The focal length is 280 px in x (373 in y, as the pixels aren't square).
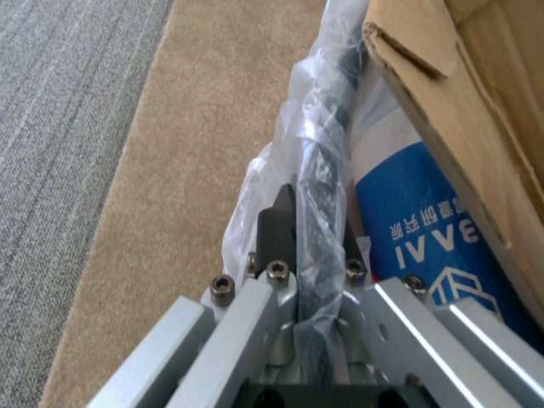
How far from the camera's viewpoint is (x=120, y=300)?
37.6cm

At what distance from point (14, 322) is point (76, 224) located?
116 mm

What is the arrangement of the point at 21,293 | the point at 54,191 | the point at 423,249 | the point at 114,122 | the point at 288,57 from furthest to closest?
the point at 288,57 > the point at 114,122 > the point at 54,191 > the point at 21,293 > the point at 423,249

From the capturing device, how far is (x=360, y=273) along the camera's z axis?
10.3 centimetres

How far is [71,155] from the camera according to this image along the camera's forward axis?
0.45 meters

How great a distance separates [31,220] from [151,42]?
347 mm

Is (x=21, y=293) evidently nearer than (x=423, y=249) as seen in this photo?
No

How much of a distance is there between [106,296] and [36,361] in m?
0.09

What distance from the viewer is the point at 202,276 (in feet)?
1.33

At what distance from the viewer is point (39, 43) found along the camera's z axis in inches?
21.18

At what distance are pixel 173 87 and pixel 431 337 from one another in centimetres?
56.4

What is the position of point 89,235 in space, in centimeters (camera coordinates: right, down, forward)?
(-27.3, 3.4, 40.8)

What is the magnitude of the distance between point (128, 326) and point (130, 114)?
0.29 metres

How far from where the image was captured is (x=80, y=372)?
0.34 meters

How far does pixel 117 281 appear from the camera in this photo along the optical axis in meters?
0.38

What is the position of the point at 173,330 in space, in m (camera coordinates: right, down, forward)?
(-0.028, 0.026, 0.077)

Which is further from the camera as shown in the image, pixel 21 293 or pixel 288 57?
pixel 288 57

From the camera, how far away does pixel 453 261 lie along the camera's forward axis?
0.388ft

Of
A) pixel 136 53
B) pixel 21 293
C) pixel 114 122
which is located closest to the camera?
pixel 21 293

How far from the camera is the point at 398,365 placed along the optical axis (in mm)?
80

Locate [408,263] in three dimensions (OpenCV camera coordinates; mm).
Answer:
(65, 21, 130)

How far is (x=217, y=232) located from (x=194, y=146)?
13.6 centimetres

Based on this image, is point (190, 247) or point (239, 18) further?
point (239, 18)
